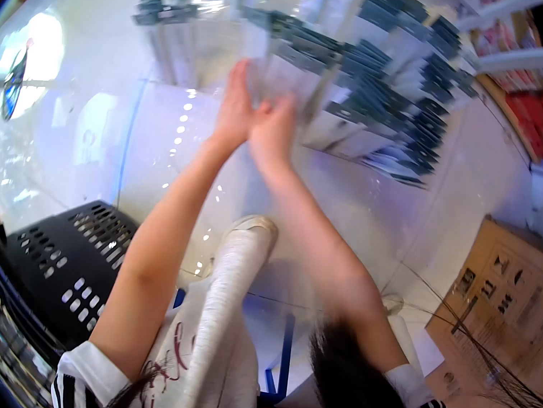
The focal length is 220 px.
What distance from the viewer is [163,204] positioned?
9.50 inches

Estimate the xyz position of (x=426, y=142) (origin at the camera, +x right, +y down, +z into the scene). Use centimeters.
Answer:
(22.9, -9.2, 26.2)

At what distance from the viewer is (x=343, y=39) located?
8.51 inches

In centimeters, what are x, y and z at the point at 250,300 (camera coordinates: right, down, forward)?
(-6.1, 27.2, 58.5)

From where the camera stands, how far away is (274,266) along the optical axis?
1.763 feet

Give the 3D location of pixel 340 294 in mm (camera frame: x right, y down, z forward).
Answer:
(75, 101, 224)

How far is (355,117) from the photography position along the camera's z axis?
9.71 inches

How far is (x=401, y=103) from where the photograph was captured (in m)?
0.258

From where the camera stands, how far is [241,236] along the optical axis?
28.1 centimetres

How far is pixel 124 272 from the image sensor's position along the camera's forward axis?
7.78 inches

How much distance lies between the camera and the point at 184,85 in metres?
0.377

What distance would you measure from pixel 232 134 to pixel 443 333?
0.900m

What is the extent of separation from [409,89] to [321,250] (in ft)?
0.952

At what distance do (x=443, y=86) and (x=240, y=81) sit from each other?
0.314 metres

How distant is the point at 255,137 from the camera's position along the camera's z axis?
0.272 meters
